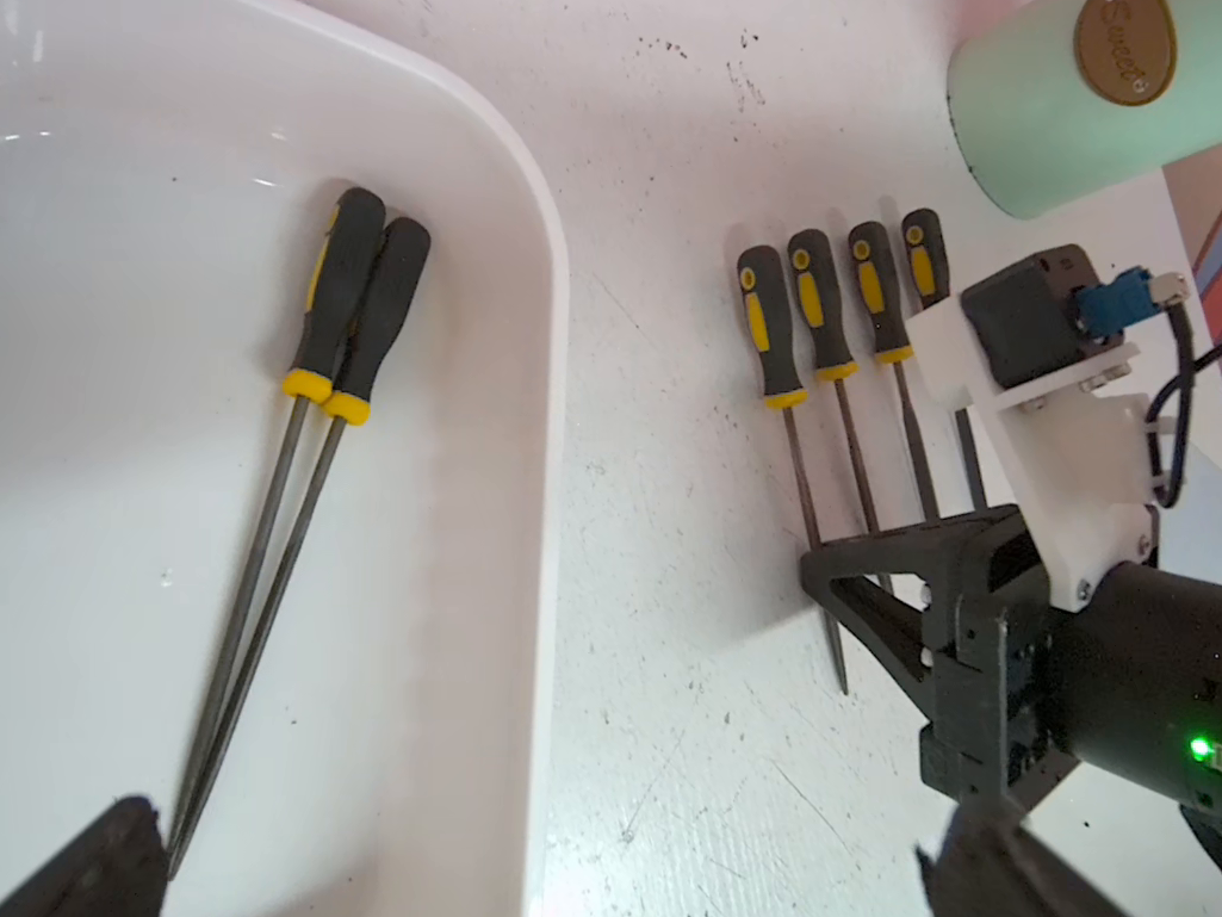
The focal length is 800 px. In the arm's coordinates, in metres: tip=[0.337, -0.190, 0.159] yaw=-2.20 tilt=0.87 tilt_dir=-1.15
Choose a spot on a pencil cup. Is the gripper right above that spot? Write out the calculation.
Pencil cup: pixel (1198, 38)
Where the gripper would land: (275, 719)
Gap right in the image ≈ 0.350 m
Gap up in the image ≈ 0.253 m
Image right, in the arm's axes = (cos(yaw), sin(yaw)) = (cos(-2.20), sin(-2.20)) = (-0.589, -0.808)
Image up, in the arm's axes = (-sin(yaw), cos(yaw)) = (0.808, -0.589)
Move = gap right * image right + gap up * image up = 0.350 * (-0.589, -0.808) + 0.253 * (0.808, -0.589) = (-0.002, -0.432) m
Goal = tip + move = (0.337, -0.190) + (-0.002, -0.432) = (0.335, -0.622) m
Length of the move = sqrt((-0.002)^2 + (-0.432)^2) = 0.432 m
Lined up (within 0.02 m)? 0.432 >= 0.02, so no
